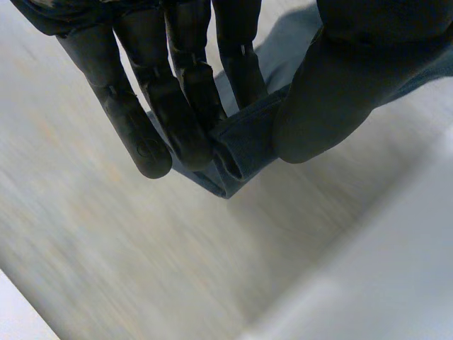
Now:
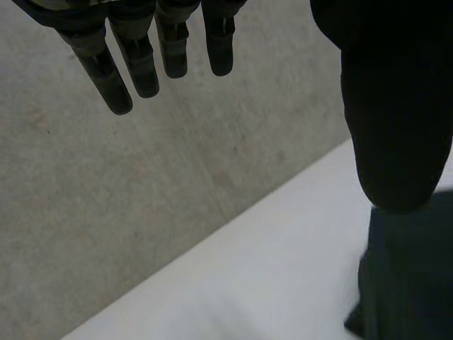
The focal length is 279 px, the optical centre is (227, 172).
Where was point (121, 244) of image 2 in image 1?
[248, 287]
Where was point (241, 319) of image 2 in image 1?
out of view
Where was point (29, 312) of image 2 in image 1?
out of view
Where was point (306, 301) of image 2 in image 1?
out of view
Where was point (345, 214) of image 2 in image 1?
out of view
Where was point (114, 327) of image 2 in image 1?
out of view
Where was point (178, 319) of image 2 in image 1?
out of view
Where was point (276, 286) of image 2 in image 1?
out of view
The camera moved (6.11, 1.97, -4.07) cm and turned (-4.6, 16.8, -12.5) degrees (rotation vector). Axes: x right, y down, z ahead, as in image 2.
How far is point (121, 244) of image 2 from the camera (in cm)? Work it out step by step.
In image 1: (248, 287)
Lens distortion: small
Without the rotation = (248, 287) rotated by (4.6, -16.8, 12.5) degrees = (143, 258)
Parallax in x = 143 - 121 = 22 px
Pixels from centre = 143 - 227 = -84 px
Depth = (focal length × move right - pixels from centre × move ahead) / parallax = (279 × 6.11 - (-84) × (-4.07)) / 22 = (1704.69 - 341.88) / 22 = 1362.81 / 22 = 61.9 cm
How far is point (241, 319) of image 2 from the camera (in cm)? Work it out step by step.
In image 1: out of view, so can't triangulate
Depth ≈ 37.8 cm
